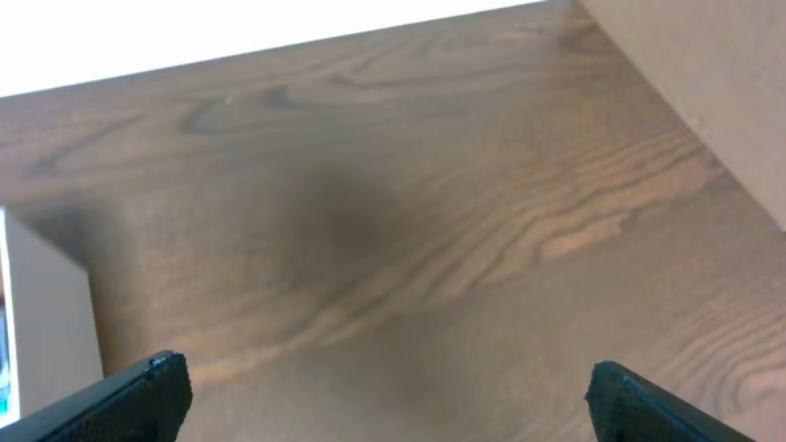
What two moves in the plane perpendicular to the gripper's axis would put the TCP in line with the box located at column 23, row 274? left by 0.222 m, then down by 0.058 m
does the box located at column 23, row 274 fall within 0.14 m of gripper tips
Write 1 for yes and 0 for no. 0
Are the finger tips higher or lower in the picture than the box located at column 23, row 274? lower
